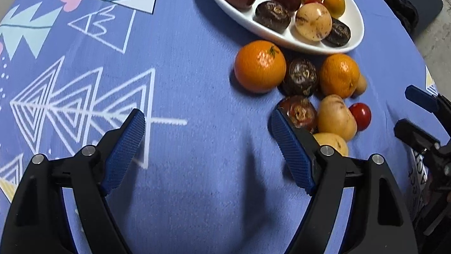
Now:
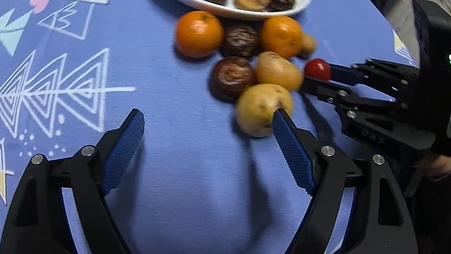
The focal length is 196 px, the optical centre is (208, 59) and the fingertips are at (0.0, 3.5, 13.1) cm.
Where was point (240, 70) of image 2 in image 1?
[303, 112]
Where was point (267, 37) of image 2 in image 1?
[328, 77]
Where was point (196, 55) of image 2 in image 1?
[256, 90]
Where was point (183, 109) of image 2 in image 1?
[240, 149]
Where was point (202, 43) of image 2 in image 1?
[266, 79]
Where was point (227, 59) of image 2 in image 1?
[290, 98]
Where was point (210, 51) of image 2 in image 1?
[272, 87]
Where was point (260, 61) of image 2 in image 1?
[323, 105]
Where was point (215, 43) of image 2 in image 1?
[278, 80]
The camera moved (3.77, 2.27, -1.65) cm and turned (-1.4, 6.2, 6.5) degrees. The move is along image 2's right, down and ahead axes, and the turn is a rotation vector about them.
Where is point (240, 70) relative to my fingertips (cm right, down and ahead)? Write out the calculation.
In image 1: (303, 112)
Lens distortion: too large to triangulate
Estimated depth ≈ 16.8 cm
Right of the camera = (x − centre x) × depth / focal length = (240 − 208) × 16.8 / 196 = 2.7 cm
Down from the camera = (y − centre y) × depth / focal length = (70 − 59) × 16.8 / 196 = 0.9 cm
Offset = (right, down, depth) − fingertips = (2.7, 0.9, 16.8) − (0.0, 3.5, 13.1) = (2.7, -2.6, 3.7) cm
Would the fingertips close on that exact spot? no
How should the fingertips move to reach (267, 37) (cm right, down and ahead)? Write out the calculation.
In image 1: (328, 77)
Lens distortion: too large to triangulate
Estimated depth ≈ 18.8 cm
Right of the camera = (x − centre x) × depth / focal length = (267 − 208) × 18.8 / 196 = 5.7 cm
Down from the camera = (y − centre y) × depth / focal length = (37 − 59) × 18.8 / 196 = -2.1 cm
Offset = (right, down, depth) − fingertips = (5.7, -2.1, 18.8) − (0.0, 3.5, 13.1) = (5.7, -5.6, 5.7) cm
Would the fingertips close on that exact spot? no
